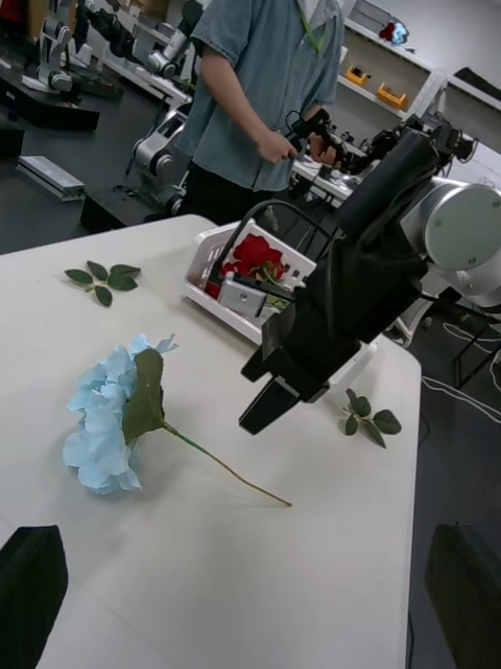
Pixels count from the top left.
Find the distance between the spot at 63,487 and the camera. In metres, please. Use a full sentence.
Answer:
From the lens, the spot at 63,487 is about 0.40 metres away.
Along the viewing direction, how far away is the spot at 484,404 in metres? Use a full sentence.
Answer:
Relative to the camera, the spot at 484,404 sits at a depth of 2.84 metres.
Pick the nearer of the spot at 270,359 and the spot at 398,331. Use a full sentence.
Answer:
From the camera's viewpoint, the closer of the spot at 270,359 and the spot at 398,331 is the spot at 270,359.
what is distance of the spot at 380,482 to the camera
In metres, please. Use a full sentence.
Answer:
The camera sees the spot at 380,482 at a depth of 0.61 metres.
